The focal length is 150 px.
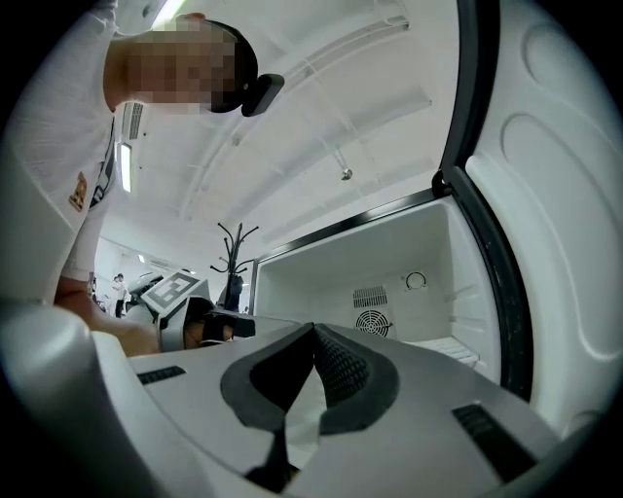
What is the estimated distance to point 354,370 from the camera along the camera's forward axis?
6.0 centimetres

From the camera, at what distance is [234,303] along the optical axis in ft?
3.283

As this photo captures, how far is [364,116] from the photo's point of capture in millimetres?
2038

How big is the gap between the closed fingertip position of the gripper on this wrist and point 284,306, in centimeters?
34.6

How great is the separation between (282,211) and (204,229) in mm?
2626

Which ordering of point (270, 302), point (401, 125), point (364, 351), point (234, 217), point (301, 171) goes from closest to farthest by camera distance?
point (364, 351) < point (270, 302) < point (401, 125) < point (301, 171) < point (234, 217)

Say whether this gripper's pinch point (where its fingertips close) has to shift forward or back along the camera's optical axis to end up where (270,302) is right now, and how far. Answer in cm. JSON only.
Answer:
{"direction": "forward", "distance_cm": 27.9}

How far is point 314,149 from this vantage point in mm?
2690

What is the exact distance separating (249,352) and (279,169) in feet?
12.014

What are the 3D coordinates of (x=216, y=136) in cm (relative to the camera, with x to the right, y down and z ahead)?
(-176.0, -207.3, 201.1)

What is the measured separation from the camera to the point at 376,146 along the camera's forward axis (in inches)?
100.44

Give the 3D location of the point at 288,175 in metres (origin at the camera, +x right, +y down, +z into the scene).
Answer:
(-0.572, -1.764, 3.258)

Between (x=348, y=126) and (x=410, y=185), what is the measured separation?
229.1cm

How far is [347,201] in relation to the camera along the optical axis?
403.0cm

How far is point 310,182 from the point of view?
345.7 centimetres

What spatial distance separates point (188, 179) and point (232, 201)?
4.301 ft

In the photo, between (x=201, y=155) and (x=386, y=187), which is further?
(x=386, y=187)

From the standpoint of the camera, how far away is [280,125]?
7.246ft

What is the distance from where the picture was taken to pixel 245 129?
6.858 feet

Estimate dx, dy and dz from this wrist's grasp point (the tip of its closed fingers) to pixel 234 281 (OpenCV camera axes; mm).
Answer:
(-612, 201, 959)

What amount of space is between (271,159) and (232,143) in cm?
86.9

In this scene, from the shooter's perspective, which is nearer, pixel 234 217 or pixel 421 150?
pixel 421 150

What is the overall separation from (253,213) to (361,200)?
128.49 inches

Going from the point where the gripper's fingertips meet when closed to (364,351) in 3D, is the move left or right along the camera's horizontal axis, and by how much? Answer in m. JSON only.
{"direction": "right", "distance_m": 0.033}

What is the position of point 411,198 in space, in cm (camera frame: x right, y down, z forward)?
(15.1, -7.8, 19.4)

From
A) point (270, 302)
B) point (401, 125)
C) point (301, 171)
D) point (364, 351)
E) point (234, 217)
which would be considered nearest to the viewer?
point (364, 351)

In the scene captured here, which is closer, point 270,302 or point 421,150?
point 270,302
